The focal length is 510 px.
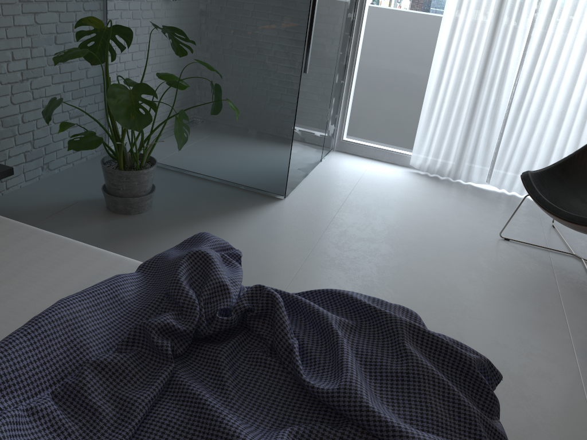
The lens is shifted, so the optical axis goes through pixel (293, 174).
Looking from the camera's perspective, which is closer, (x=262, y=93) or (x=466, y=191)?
(x=262, y=93)

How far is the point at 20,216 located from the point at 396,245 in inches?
81.8

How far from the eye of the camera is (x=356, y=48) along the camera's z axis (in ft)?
13.3

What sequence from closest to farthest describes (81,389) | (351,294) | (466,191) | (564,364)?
(81,389), (351,294), (564,364), (466,191)

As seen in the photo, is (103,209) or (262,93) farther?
(262,93)

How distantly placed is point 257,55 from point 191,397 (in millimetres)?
2346

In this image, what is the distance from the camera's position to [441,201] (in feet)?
11.9

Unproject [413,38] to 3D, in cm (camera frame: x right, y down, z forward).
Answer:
(93, -106, 394)

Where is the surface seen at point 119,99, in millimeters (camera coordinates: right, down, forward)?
(-773, -333, 2250)

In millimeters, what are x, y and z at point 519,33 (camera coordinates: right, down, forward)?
(1602, -1004, 3595)

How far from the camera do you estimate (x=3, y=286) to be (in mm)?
1481

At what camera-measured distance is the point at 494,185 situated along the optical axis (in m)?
3.97

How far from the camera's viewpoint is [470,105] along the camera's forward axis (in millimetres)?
3851

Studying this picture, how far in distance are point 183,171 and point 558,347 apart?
8.07ft

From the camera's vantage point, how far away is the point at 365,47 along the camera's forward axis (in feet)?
13.4

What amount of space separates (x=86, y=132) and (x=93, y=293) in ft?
5.66

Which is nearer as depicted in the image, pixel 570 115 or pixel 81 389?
pixel 81 389

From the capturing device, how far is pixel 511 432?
1.77m

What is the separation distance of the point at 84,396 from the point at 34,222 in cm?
190

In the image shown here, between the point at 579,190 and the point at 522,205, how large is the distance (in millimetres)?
624

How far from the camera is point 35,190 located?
3.01 metres

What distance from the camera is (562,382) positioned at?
2.04m

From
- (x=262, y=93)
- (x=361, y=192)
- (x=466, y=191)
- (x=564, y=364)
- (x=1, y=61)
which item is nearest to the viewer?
(x=564, y=364)
